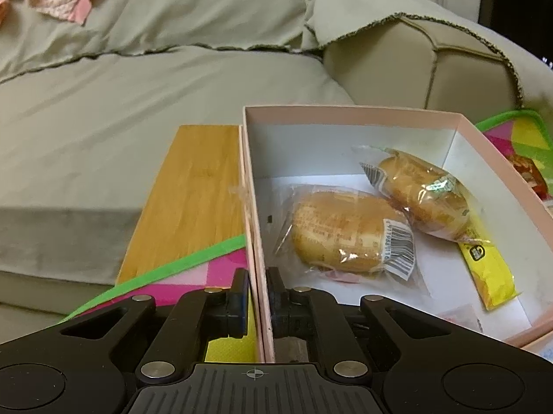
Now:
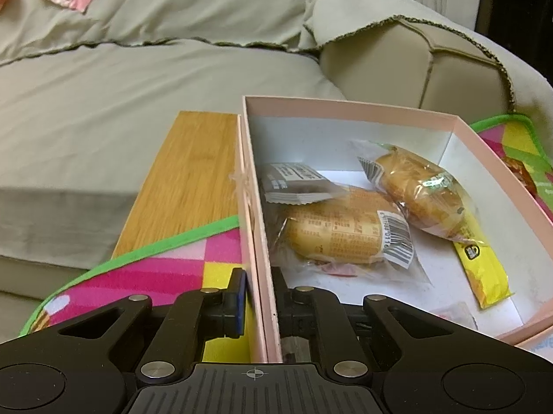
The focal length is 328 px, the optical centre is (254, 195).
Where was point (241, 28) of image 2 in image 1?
[241, 31]
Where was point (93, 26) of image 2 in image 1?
[93, 37]
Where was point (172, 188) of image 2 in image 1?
[174, 209]
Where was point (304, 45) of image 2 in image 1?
[306, 45]
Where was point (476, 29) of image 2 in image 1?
[479, 19]
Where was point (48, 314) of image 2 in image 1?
hidden
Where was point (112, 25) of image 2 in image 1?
[112, 36]
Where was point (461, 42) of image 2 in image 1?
[465, 38]
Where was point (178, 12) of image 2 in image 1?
[177, 18]
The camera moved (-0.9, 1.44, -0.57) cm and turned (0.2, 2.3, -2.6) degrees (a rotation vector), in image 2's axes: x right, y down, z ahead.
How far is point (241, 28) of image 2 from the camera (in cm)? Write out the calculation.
Match in image 1: (241, 31)
Lens distortion: too large to triangulate
Estimated depth ≈ 80.4 cm
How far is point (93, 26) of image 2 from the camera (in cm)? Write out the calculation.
Match in image 1: (93, 37)
Lens distortion: too large to triangulate
Estimated depth ≈ 76.8 cm
